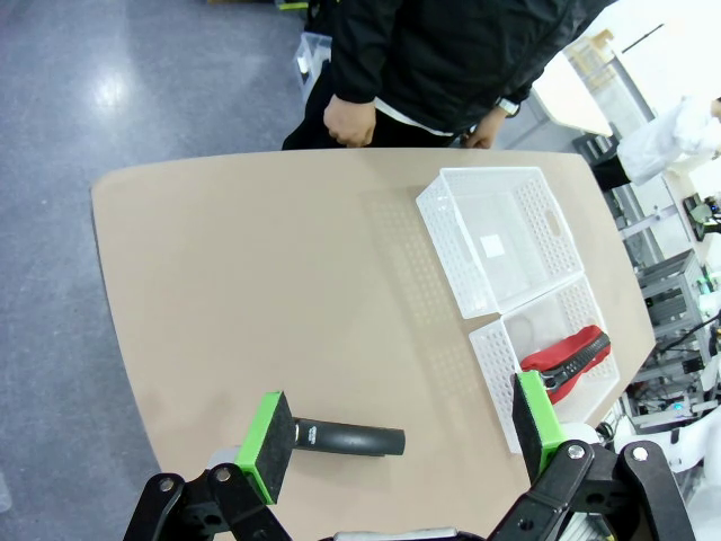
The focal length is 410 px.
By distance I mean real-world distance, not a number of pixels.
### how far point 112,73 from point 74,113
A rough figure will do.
25 centimeters.

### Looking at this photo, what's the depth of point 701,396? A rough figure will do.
190 centimeters.

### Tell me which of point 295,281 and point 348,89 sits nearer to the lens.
Point 295,281.

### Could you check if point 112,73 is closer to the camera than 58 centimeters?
No.

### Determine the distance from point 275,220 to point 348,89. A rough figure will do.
25 centimeters.

